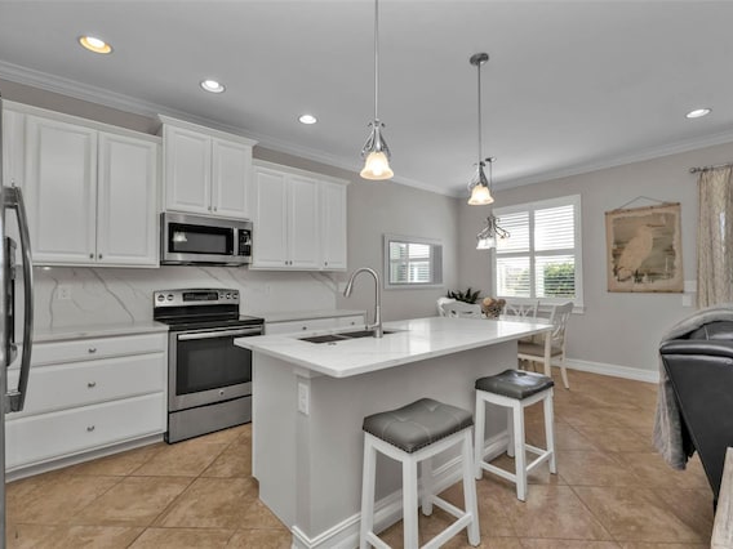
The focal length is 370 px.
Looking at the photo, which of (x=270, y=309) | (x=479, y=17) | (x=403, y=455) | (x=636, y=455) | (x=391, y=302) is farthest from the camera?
(x=391, y=302)

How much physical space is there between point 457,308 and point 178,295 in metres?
2.76

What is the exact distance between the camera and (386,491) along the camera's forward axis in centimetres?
180

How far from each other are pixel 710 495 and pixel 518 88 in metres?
2.90

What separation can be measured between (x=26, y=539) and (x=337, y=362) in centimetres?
175

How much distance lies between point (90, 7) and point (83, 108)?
109cm

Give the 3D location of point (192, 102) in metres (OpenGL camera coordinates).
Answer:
(-1.44, 1.43, -3.07)

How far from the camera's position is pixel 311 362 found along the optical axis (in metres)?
1.44

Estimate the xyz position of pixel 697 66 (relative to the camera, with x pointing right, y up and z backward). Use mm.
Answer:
(2319, 1459, -2521)

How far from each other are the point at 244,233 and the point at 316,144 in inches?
54.2

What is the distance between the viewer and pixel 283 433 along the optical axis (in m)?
1.79

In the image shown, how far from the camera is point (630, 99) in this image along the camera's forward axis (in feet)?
9.88

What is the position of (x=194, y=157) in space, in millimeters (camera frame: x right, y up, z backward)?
(-1415, 961, -3036)

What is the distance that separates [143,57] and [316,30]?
121cm

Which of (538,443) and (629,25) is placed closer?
(629,25)

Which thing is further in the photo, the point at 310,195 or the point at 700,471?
the point at 310,195

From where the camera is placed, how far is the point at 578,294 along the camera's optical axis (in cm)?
475

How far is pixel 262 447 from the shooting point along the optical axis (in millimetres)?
1981

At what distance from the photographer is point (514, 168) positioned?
15.8 feet

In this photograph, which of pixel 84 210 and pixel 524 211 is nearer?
pixel 84 210

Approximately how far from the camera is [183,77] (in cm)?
270

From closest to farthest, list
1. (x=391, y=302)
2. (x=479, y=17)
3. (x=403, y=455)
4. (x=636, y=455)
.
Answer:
(x=403, y=455)
(x=479, y=17)
(x=636, y=455)
(x=391, y=302)

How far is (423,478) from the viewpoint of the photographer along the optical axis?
1849mm
